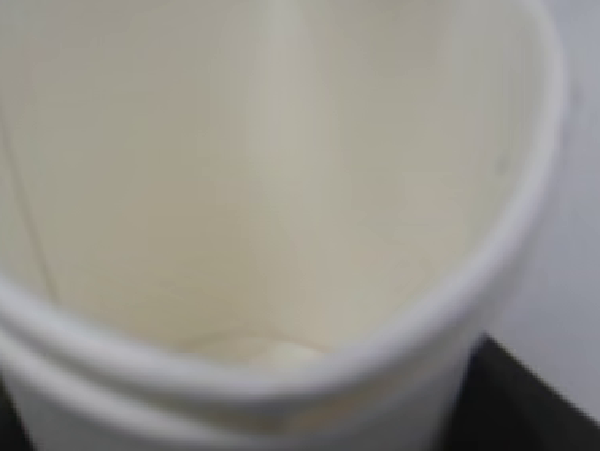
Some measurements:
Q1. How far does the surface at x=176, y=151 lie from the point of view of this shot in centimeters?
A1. approximately 12.2 cm

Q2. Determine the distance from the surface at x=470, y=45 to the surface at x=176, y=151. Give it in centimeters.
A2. approximately 5.0 cm

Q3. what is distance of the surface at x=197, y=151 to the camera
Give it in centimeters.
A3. approximately 12.4 cm

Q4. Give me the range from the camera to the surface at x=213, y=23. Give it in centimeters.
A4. approximately 11.1 cm

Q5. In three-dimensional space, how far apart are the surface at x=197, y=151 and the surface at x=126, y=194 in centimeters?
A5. approximately 1.3 cm

